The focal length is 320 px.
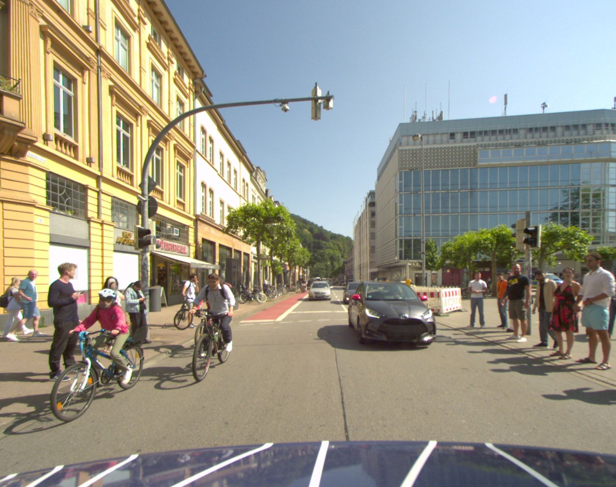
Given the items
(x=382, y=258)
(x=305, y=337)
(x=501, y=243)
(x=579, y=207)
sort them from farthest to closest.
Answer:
1. (x=382, y=258)
2. (x=579, y=207)
3. (x=501, y=243)
4. (x=305, y=337)

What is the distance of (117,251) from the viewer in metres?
14.4

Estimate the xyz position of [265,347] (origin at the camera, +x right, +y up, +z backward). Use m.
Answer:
(-1.02, -2.60, -7.74)

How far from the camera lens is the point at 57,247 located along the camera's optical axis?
11.5 metres

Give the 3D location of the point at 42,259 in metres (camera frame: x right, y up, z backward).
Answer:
(-8.43, -0.58, -10.73)

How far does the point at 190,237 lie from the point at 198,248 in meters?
1.10

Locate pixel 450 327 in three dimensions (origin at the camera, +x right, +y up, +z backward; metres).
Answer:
(4.92, -2.87, -10.35)

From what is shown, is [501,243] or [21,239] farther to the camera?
[501,243]

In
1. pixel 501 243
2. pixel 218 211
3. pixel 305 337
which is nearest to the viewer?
pixel 305 337

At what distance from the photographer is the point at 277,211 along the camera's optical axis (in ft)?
75.3

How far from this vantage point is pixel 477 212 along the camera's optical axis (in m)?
56.4

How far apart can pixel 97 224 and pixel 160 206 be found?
5.29 m

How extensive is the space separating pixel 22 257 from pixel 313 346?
917cm

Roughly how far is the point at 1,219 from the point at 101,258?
3815 millimetres

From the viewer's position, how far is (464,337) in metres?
8.69

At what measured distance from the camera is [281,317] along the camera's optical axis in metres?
14.0

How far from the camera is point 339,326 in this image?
10.9m

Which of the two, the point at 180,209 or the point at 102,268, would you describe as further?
the point at 180,209

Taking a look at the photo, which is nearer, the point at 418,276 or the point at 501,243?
the point at 501,243

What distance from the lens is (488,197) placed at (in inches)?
2210

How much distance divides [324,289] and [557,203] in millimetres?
53077

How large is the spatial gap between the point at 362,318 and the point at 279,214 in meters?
16.0

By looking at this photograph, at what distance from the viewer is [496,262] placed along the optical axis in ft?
82.7
